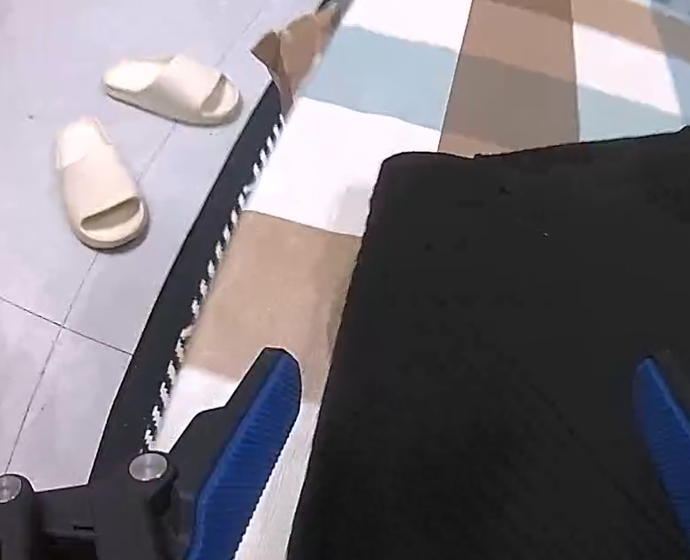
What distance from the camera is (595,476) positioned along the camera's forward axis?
0.488 ft

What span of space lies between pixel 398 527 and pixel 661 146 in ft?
0.740

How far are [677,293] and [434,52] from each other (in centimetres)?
18.9

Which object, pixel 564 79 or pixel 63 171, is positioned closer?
pixel 564 79

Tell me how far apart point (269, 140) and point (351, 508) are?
85.6cm

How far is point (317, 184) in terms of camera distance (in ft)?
0.769

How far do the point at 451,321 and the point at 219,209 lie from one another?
28.47 inches

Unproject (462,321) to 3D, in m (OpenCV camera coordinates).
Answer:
(0.039, 0.014, 0.178)

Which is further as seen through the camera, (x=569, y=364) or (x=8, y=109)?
(x=8, y=109)

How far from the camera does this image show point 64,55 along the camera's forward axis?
1065mm

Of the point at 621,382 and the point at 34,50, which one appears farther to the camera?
the point at 34,50

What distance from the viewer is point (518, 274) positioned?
7.41 inches

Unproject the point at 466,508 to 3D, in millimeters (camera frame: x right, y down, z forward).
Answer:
(32, 67, 146)

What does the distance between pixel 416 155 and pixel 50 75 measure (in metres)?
1.141

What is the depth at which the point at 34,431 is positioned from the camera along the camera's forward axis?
2.177ft

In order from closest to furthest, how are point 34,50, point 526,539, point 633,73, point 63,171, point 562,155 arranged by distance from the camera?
point 526,539
point 562,155
point 633,73
point 63,171
point 34,50

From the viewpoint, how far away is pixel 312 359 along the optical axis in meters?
0.194

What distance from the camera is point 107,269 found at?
0.797 m

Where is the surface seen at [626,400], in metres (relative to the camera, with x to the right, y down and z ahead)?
(0.092, 0.043, 0.162)

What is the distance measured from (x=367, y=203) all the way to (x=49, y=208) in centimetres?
82.1

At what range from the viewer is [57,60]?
3.463 feet

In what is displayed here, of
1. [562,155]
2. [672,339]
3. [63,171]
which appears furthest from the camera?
[63,171]

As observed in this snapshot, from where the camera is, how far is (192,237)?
0.822m
